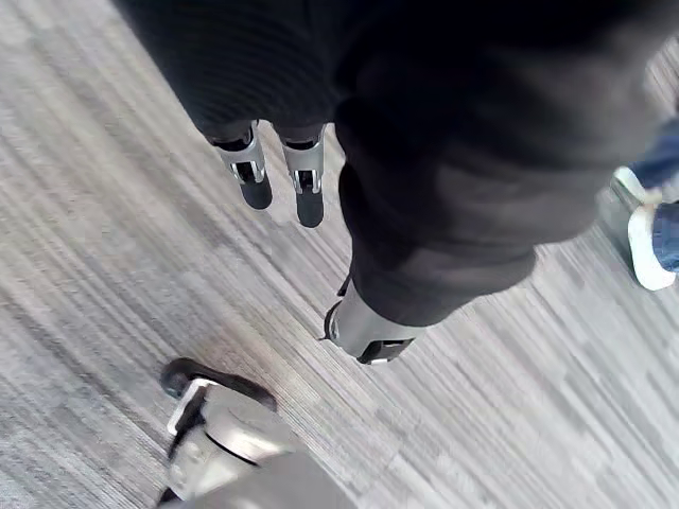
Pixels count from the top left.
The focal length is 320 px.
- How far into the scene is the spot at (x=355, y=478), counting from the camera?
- About 62.2 cm.
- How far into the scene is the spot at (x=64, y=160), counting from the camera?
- About 51.8 cm.
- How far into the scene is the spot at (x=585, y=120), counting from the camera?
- About 7.3 cm.
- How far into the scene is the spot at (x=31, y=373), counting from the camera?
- About 47.9 cm.
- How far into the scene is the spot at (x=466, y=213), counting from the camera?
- About 6.8 cm.
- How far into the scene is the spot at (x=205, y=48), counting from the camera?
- About 6.4 cm.
